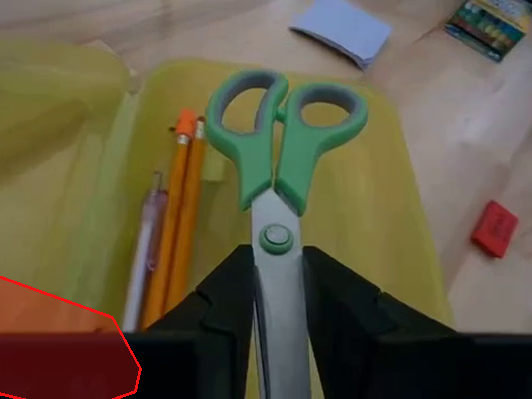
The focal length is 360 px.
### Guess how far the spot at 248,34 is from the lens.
29.7 cm

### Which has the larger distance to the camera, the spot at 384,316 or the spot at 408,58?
the spot at 408,58

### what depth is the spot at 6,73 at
20.6 cm

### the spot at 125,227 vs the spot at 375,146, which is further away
the spot at 375,146

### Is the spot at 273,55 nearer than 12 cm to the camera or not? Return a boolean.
false

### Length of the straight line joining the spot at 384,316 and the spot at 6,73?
24.7 cm

